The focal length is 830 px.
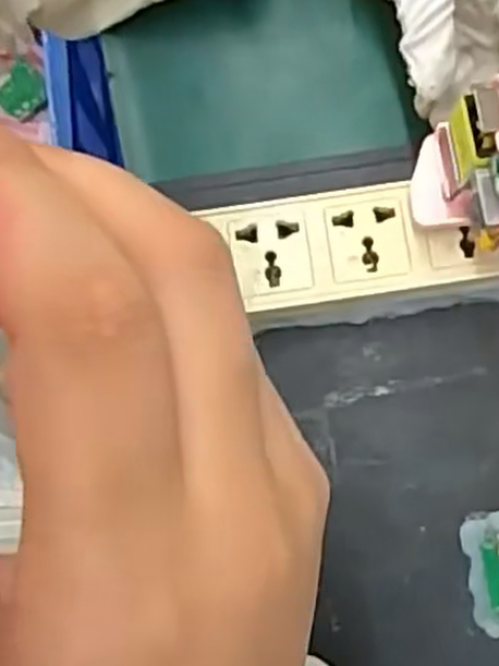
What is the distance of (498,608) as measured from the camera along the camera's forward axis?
363mm

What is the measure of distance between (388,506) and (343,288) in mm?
105

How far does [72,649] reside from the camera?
11.4 cm

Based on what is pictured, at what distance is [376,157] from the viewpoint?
0.417 meters

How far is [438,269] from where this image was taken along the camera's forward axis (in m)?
0.373

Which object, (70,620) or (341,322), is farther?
(341,322)

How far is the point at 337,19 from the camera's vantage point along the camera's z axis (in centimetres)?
43.6

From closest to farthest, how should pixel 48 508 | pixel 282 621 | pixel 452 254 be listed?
pixel 48 508 < pixel 282 621 < pixel 452 254

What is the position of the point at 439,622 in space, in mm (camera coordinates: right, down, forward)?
(87, 133, 372)

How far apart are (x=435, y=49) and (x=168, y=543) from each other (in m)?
0.301

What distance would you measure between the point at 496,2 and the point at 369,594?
0.897 ft

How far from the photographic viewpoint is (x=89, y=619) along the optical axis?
113mm

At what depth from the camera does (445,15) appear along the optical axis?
1.181 ft

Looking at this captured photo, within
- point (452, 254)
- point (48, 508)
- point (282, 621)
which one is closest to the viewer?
point (48, 508)

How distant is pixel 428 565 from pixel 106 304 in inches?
12.17

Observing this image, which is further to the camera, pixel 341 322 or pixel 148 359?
pixel 341 322

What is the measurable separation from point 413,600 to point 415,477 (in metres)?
0.056

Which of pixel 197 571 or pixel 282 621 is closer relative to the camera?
pixel 197 571

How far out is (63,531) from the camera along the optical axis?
0.364ft

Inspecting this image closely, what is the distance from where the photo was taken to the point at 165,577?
0.115 meters

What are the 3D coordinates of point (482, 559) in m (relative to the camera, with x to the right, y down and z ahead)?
(0.107, 0.104, 0.370)

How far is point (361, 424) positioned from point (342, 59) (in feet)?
0.620

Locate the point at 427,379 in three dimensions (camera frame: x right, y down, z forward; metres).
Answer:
(0.086, 0.023, 0.395)
